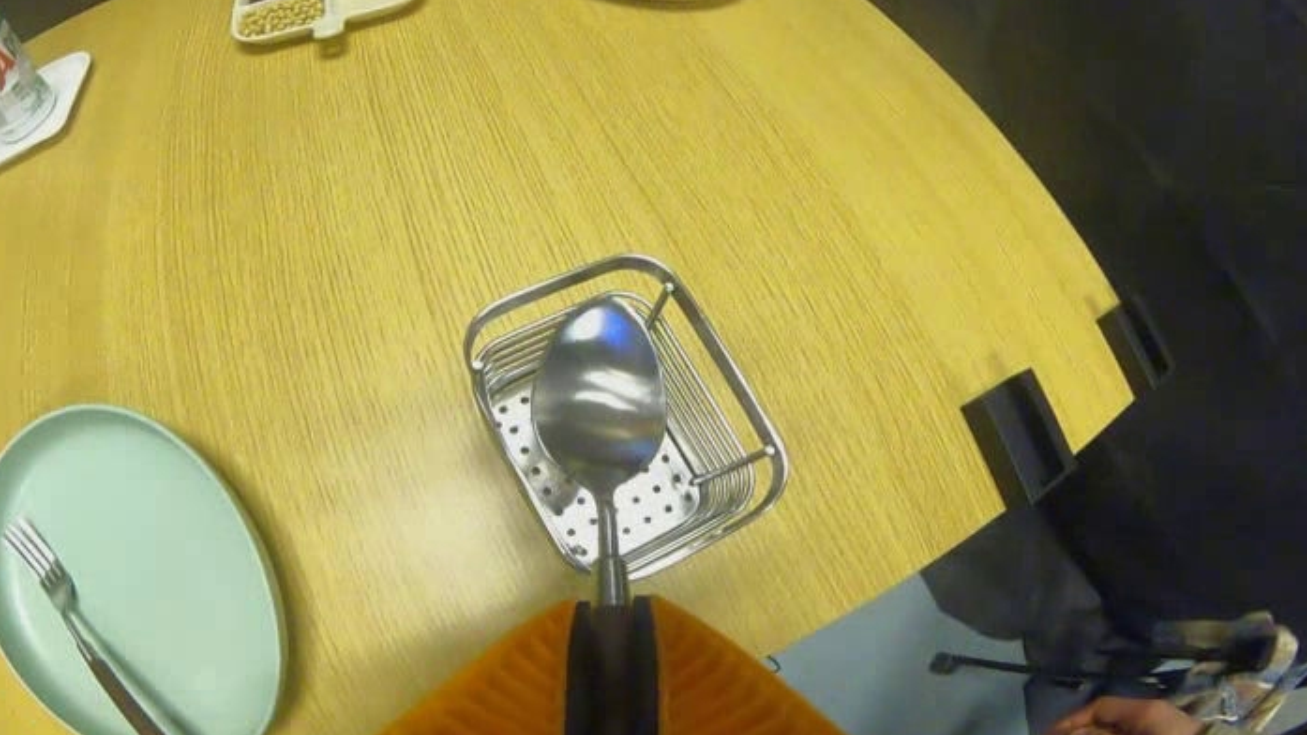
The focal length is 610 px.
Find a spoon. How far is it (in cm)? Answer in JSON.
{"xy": [600, 375], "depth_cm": 16.2}
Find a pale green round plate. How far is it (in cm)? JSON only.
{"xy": [134, 510], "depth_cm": 20.4}
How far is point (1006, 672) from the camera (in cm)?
102.4
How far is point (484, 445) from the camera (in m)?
0.264
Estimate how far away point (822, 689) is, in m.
1.021
